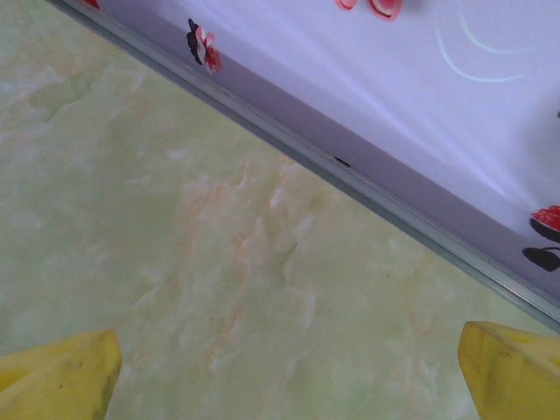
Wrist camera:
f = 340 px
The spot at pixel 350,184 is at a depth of 26.0 cm.
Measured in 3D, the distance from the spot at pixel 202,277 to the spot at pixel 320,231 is 7.6 cm.
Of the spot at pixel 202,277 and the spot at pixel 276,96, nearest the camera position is the spot at pixel 202,277.
